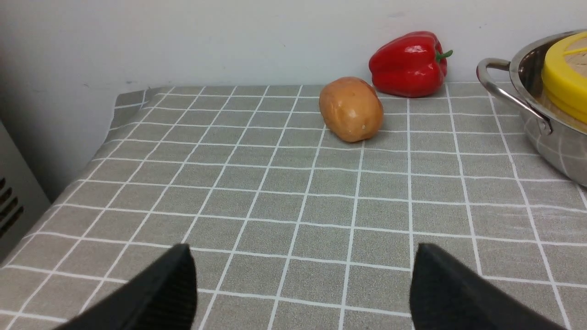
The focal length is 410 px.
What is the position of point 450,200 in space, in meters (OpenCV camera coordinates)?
(0.133, 0.026, 0.356)

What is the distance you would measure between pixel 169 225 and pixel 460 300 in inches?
12.14

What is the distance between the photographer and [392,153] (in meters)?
0.419

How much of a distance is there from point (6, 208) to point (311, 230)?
0.483m

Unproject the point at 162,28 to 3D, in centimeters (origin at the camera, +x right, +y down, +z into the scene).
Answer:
(-17.6, -18.8, 55.2)

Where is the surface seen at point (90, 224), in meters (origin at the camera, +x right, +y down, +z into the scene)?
(-0.182, 0.049, 0.370)

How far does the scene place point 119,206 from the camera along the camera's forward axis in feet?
1.274

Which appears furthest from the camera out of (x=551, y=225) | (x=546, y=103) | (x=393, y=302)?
(x=546, y=103)

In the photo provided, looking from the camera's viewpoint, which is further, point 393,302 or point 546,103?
point 546,103

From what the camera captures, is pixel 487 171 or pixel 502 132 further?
pixel 502 132

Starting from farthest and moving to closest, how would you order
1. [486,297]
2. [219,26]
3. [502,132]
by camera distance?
1. [219,26]
2. [502,132]
3. [486,297]

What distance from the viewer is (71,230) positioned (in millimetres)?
366

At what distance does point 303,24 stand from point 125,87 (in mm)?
286

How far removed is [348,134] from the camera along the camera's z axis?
1.373 feet

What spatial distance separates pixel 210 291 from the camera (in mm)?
300

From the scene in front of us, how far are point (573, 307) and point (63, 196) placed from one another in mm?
432

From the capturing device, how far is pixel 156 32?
1.827 feet

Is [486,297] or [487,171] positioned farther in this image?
[487,171]

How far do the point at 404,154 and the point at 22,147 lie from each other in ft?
2.180

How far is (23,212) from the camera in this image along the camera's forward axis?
614 mm

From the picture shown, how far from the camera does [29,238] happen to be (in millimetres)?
362

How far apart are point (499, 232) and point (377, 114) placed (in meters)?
0.158

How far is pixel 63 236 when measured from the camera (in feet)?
1.178
